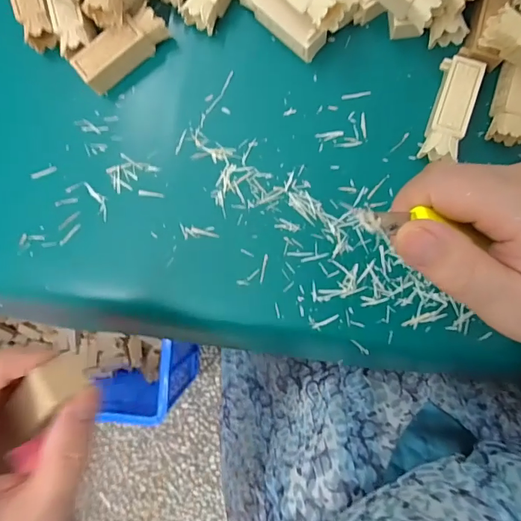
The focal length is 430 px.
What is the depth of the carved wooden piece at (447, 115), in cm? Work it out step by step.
Opposite edges: (467, 57), (434, 161)
Real size ≈ 6.5 cm
Apparent size = sqrt((467 - 434)^2 + (161 - 57)^2) = 109 px
Depth = focal length * real size / apparent size = 430 * 6.5 / 109 = 25.6 cm
